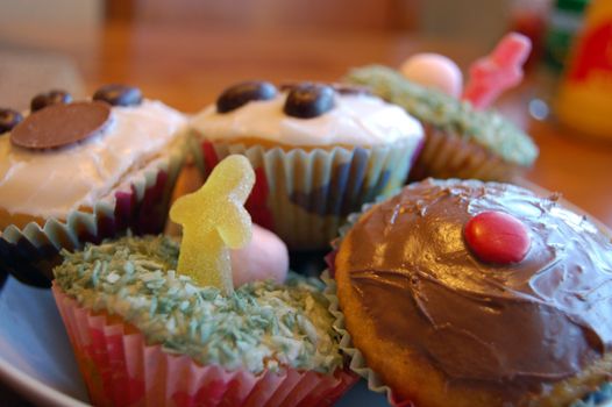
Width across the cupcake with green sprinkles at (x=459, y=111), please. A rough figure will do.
Looks like 7 centimeters.
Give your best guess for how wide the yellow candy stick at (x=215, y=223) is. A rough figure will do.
2 centimeters, roughly.
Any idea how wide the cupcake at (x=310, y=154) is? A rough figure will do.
7 centimeters or so.
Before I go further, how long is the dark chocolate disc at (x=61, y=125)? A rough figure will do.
Approximately 3 centimeters.
